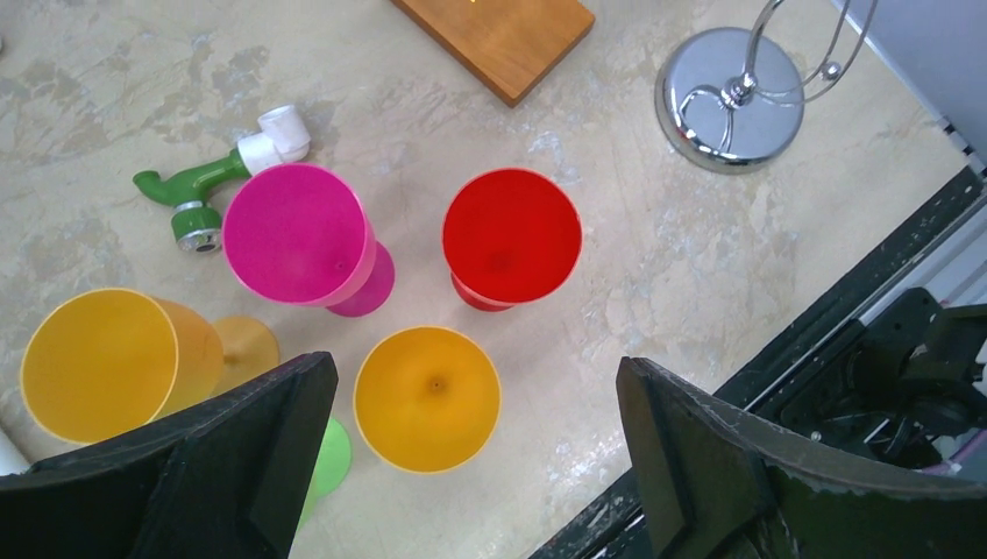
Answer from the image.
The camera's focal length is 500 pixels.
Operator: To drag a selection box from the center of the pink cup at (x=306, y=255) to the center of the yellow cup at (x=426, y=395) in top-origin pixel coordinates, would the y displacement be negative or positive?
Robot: Positive.
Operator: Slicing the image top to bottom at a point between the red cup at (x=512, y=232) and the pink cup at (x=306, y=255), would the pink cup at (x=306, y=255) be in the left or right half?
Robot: Left.
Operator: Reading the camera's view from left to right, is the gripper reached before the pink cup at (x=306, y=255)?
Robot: No.
